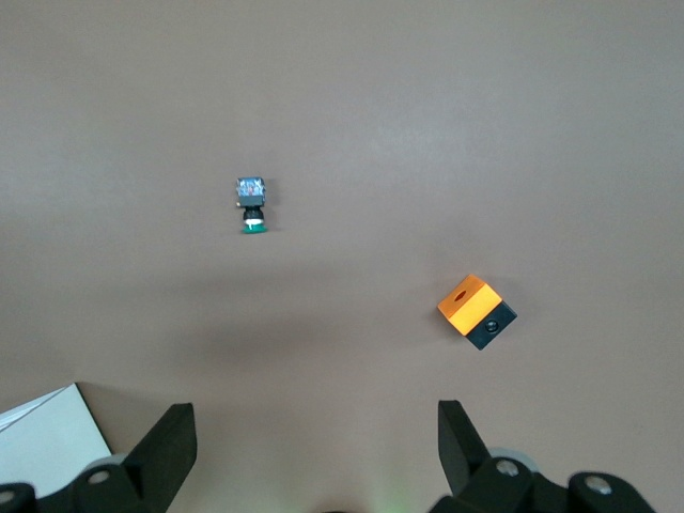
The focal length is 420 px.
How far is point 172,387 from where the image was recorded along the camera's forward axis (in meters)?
0.66

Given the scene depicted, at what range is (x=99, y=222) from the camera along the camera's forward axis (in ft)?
2.04

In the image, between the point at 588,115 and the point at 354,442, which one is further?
the point at 354,442

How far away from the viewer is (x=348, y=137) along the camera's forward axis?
59.8 centimetres

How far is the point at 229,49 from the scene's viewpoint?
1.909 ft

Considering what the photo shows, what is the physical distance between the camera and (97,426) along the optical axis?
0.67m

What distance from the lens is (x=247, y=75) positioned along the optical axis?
58.7cm

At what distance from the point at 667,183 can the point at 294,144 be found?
550 millimetres

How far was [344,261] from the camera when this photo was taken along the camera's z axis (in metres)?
0.63

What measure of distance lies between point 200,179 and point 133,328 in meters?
0.26

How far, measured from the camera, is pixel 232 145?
1.977 feet

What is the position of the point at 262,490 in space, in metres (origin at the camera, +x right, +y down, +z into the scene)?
(-0.137, 0.387, 0.685)

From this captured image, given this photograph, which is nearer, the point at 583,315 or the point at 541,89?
the point at 541,89

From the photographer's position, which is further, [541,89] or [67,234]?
[67,234]

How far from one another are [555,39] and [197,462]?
84.6cm

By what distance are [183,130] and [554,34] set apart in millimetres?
544

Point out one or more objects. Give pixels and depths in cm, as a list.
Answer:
- cabinet (47, 438): 56.4 cm

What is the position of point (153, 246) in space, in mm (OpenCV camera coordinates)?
(-290, -18, 626)
